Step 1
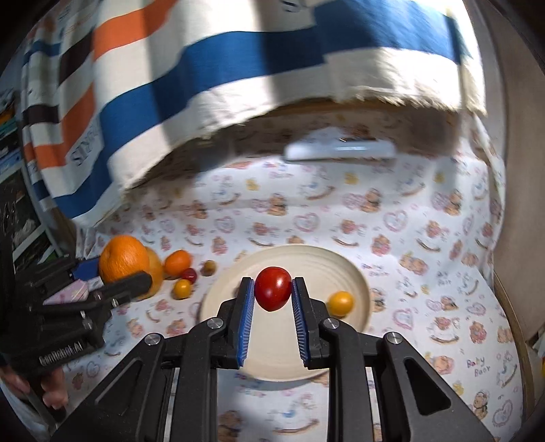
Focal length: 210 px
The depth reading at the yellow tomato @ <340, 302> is 7.9 inches.
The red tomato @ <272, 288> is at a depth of 4.5 inches.
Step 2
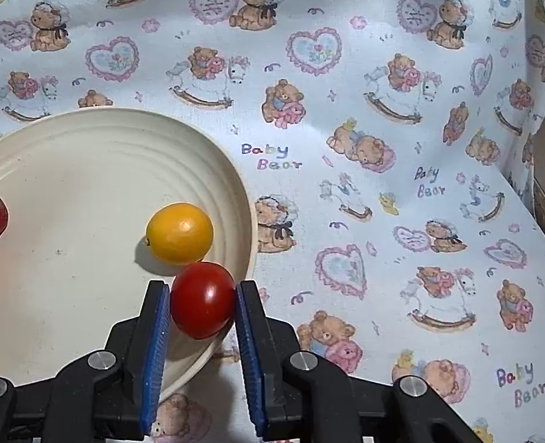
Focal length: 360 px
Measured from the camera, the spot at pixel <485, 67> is 8.4 inches away.
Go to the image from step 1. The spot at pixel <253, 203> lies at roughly 11.7 inches from the camera.
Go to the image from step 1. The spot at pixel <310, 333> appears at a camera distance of 2.8 inches.
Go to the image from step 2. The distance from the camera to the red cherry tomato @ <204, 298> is 4.5 inches.
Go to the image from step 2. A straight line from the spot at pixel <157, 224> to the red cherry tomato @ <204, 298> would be 2.0 inches long.
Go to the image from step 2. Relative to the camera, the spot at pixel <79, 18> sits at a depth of 6.7 inches.
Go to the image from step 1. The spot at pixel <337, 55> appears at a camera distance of 5.6 inches.
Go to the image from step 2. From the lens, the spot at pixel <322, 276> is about 6.8 inches away.
